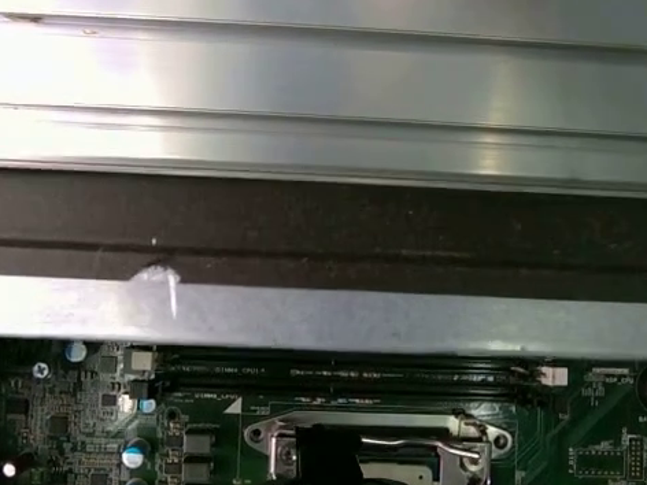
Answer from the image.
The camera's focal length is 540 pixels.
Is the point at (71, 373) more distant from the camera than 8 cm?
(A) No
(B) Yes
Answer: (B) Yes
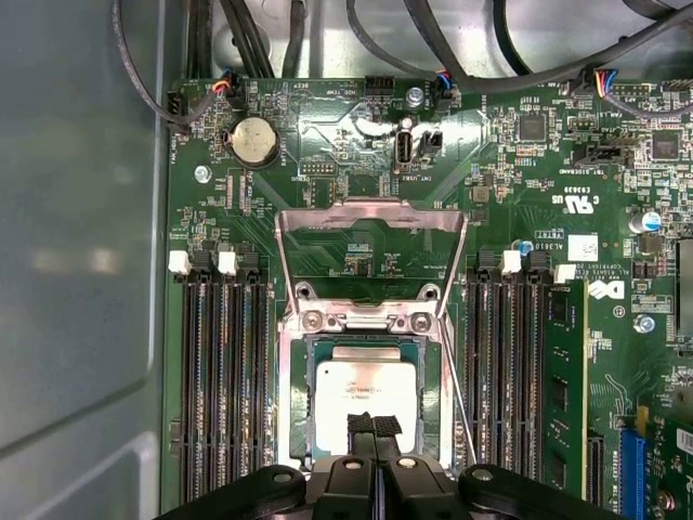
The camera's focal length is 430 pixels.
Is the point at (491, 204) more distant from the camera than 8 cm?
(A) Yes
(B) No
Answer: (A) Yes
